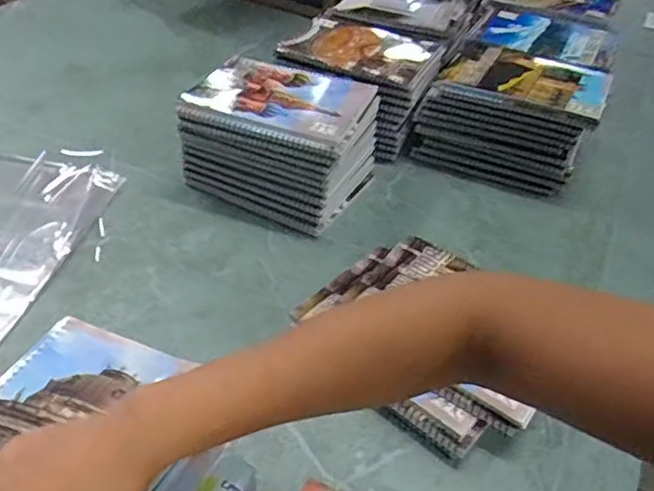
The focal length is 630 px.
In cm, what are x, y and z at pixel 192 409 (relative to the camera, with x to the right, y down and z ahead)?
(-7.1, 8.6, 33.1)

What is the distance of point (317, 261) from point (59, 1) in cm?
92.2

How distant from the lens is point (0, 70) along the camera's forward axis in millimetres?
1079

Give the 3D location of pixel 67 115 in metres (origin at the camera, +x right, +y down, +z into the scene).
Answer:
(-0.393, -0.198, 0.952)

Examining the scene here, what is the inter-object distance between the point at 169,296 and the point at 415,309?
369 millimetres

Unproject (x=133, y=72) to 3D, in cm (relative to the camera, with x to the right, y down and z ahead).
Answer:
(-32.6, -29.2, 106.0)

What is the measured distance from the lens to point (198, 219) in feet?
2.482

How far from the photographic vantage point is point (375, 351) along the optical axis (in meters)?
0.352

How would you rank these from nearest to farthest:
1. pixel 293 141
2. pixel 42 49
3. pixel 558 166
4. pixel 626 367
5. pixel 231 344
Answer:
1. pixel 626 367
2. pixel 231 344
3. pixel 293 141
4. pixel 558 166
5. pixel 42 49

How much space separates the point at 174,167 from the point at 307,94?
8.00 inches

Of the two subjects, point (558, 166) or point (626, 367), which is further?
point (558, 166)

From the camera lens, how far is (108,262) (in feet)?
2.239

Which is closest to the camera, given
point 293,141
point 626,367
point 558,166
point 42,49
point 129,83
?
point 626,367

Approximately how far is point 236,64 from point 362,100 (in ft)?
0.568

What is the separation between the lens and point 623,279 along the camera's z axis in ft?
2.496

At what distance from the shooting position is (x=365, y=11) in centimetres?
103.4

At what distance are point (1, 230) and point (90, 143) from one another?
19.6cm

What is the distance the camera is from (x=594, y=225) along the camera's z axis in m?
0.811

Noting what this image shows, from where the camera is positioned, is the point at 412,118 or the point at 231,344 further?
the point at 412,118

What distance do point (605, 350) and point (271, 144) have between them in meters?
0.463

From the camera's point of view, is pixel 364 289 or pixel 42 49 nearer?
pixel 364 289

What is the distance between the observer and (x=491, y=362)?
1.145 ft

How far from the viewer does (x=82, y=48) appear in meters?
1.144
